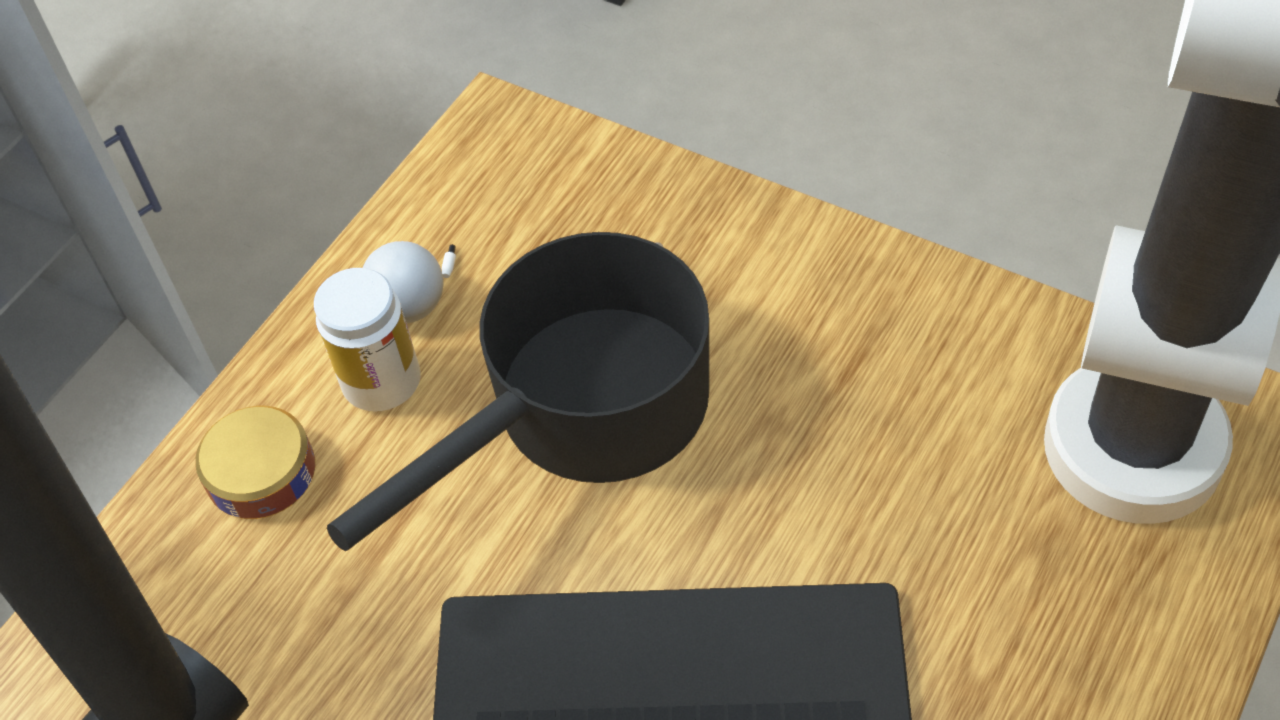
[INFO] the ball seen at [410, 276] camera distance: 1.24 metres.
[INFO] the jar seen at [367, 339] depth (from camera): 1.17 metres.
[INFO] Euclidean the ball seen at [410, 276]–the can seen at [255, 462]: 0.19 metres.
